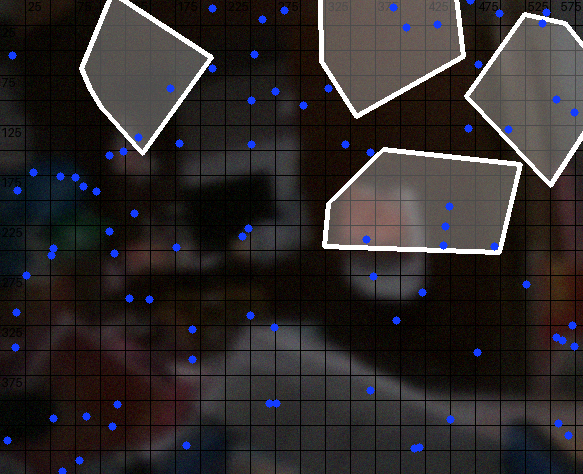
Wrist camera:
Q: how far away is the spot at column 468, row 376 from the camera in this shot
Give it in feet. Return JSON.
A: {"value_ft": 7.6}
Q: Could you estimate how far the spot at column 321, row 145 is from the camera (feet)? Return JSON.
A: {"value_ft": 8.4}
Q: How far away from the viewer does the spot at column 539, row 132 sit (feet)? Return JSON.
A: {"value_ft": 7.9}
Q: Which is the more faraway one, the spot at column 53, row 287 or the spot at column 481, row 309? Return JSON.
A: {"value": "spot at column 53, row 287"}
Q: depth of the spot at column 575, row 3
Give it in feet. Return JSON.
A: {"value_ft": 7.3}
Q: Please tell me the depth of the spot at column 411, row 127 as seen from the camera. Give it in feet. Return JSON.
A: {"value_ft": 7.7}
